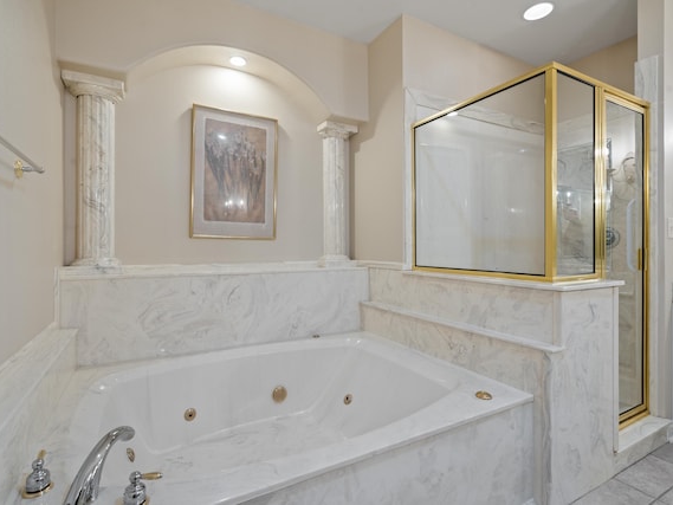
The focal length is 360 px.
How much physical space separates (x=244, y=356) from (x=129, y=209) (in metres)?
1.12

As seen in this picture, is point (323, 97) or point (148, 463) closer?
point (148, 463)

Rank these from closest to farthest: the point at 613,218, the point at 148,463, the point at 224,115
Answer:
the point at 148,463, the point at 613,218, the point at 224,115

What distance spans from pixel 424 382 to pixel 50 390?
156 centimetres

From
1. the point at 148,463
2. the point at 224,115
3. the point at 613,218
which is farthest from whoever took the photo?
the point at 224,115

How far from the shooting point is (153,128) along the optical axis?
7.19 feet

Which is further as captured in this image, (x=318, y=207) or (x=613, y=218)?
(x=318, y=207)

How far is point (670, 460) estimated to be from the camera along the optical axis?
1.84m

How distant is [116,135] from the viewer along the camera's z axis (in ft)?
6.82

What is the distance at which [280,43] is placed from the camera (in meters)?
2.34

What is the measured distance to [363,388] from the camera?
2.04 m

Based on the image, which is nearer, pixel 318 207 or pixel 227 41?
pixel 227 41

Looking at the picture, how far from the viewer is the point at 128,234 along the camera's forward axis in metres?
2.11

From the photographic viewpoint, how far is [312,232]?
8.99 ft

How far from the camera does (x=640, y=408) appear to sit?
2076 millimetres

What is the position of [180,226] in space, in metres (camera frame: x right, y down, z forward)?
(-1.01, -0.17, 2.27)

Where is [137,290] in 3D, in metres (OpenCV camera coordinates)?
(-1.07, 0.20, 1.89)

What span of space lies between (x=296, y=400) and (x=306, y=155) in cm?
173

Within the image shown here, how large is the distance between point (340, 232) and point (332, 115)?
2.76 ft

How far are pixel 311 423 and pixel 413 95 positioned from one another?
2.13 meters

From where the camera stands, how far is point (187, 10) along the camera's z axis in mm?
2047

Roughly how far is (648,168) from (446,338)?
1512 millimetres

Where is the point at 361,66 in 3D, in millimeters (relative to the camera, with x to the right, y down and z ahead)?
(179, -1370, 2652)
